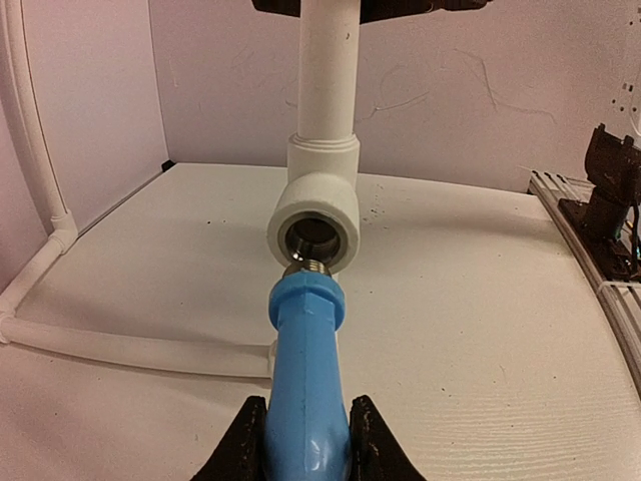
What's the camera depth reading for the surface at x=447, y=451? Round it.
Answer:
~19 centimeters
Depth reading at the surface at x=205, y=96? Round it.
Answer:
~61 centimeters
Depth check: is the surface at x=369, y=38 in front of the surface at x=484, y=235 from the camera's point of view? True or false?
Answer:
false
For my depth test, please say which of the surface at x=333, y=193 and the surface at x=381, y=56 is the farther object.
Answer:
the surface at x=381, y=56
distance camera the surface at x=510, y=55
Round it.
Answer:
~44 centimeters
